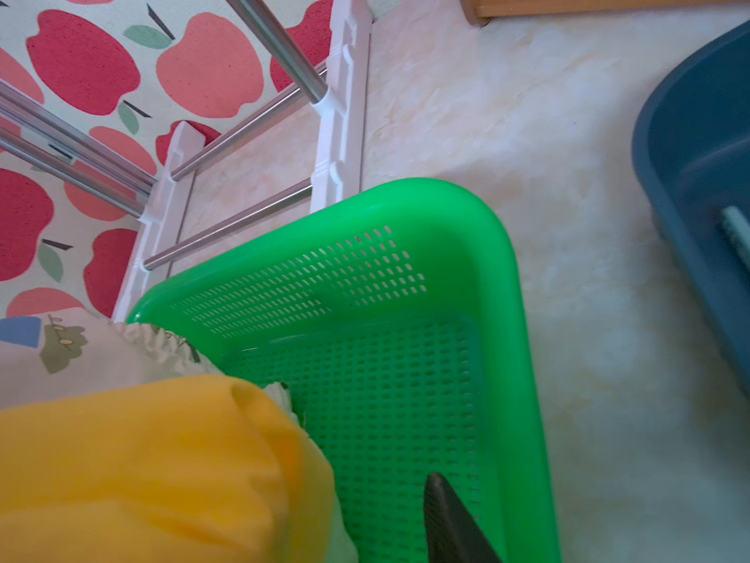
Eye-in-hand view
- side shift to align with the blue tray seen at (743, 115): Right: 0.198 m.
- the blue tray seen at (743, 115) approach-axis distance ahead of gripper: 0.136 m.
- Own-frame vertical gripper shift toward the blue tray seen at (743, 115): Up.
